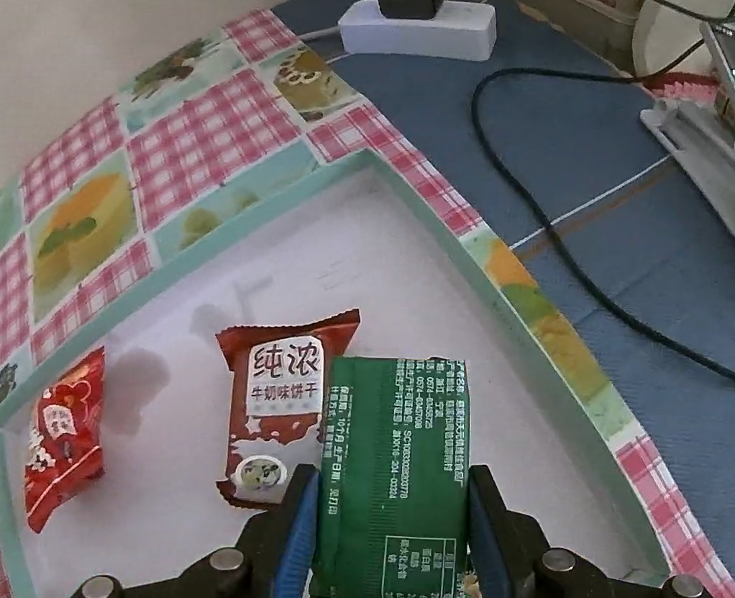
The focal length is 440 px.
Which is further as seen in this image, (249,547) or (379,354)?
(379,354)

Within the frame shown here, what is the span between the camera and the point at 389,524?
0.10m

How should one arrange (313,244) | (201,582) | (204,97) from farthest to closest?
(204,97), (313,244), (201,582)

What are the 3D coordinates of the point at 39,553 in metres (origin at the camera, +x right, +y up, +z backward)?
(-0.203, -0.143, -0.179)

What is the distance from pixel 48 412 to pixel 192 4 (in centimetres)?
40.4

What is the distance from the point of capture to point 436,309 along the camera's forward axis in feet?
0.65

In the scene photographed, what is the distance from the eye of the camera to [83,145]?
333 mm

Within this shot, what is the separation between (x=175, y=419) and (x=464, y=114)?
0.24 meters

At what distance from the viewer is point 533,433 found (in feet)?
0.53

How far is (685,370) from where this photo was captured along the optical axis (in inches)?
6.41

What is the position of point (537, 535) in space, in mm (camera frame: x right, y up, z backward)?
(35, -48, -77)

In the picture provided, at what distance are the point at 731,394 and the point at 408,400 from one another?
0.535 ft

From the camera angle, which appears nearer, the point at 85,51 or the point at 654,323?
the point at 654,323

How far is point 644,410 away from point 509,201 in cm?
12.4

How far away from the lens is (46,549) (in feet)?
0.59

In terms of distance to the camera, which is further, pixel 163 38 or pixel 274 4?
pixel 274 4

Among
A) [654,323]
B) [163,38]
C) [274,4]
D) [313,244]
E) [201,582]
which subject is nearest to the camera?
[201,582]

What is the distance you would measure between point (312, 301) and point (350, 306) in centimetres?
2.0

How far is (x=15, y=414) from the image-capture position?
209 millimetres

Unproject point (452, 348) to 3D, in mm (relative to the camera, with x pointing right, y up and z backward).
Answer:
(37, -21, -187)

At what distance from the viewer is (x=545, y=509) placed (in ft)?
0.48

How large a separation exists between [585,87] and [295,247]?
22.4cm

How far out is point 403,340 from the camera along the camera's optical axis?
19.4 cm
